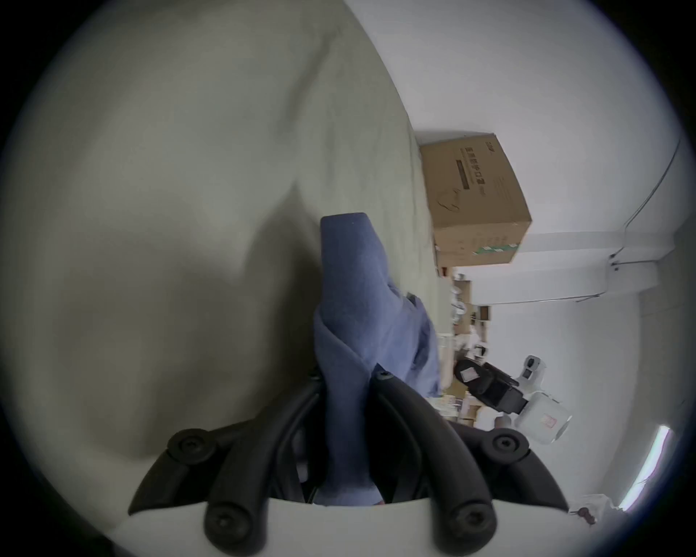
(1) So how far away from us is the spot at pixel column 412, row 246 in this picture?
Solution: roughly 45.9cm
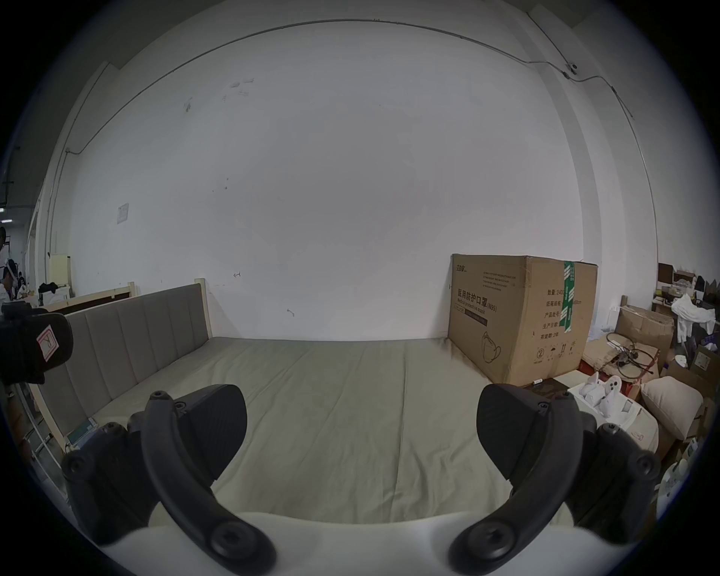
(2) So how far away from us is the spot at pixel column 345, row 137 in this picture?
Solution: roughly 103.0cm
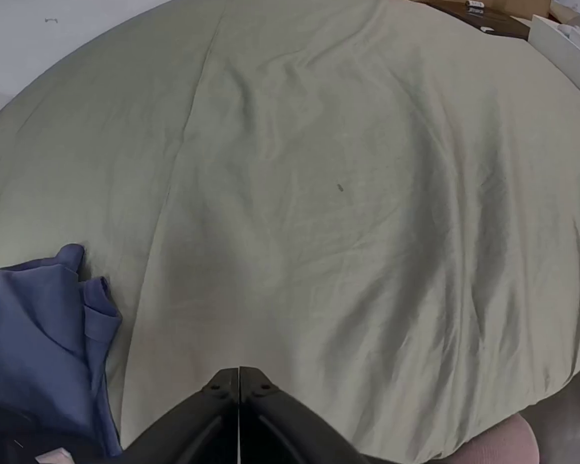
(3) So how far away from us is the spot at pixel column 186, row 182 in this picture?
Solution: roughly 22.0cm
